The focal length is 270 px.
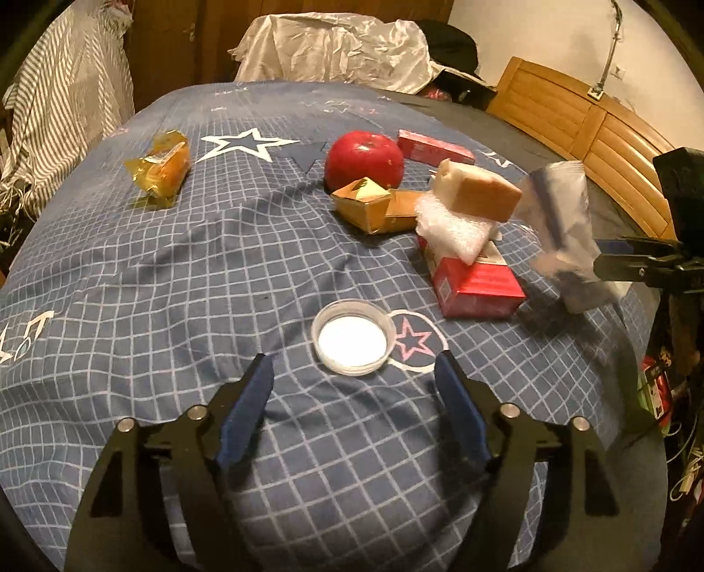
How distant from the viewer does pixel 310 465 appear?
0.091 m

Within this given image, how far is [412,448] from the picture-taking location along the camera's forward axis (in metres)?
0.101

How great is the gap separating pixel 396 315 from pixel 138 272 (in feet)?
0.551

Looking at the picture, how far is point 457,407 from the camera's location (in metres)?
0.088

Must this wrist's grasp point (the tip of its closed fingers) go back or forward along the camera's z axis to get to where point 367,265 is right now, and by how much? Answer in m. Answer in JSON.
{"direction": "forward", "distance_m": 0.046}

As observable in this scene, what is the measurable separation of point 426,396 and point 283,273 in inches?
4.19

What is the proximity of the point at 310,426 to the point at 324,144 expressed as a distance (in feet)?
1.212

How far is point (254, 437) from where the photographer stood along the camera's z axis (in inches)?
3.75

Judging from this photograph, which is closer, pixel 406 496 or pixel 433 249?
pixel 406 496

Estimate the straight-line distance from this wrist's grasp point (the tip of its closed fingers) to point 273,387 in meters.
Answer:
0.041

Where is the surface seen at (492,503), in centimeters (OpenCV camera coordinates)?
(3.0, 4.7, 4.0)

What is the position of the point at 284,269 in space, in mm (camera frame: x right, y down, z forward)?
(-43, -14, 162)

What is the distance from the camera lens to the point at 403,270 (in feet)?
0.590

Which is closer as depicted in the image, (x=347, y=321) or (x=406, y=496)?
(x=406, y=496)

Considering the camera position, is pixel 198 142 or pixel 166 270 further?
pixel 198 142

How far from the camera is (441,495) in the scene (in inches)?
3.41

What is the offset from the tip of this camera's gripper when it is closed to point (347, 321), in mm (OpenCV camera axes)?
(-4, -19, 12)

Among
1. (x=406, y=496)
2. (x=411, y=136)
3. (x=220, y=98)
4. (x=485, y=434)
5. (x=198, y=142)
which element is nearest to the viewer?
(x=485, y=434)

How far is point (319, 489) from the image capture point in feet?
0.278

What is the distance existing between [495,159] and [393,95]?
0.717m

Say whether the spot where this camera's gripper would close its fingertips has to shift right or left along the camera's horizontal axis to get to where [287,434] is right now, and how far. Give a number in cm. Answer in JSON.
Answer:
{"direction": "left", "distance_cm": 2.8}

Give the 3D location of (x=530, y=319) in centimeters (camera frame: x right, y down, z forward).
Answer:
(13.0, 2.0, 16.9)

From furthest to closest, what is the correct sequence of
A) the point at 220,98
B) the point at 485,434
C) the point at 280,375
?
the point at 220,98 → the point at 280,375 → the point at 485,434

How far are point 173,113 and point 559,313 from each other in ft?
2.559

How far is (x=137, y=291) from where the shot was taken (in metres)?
0.127

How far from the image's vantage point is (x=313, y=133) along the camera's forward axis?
0.380 metres

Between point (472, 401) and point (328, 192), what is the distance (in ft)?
0.731
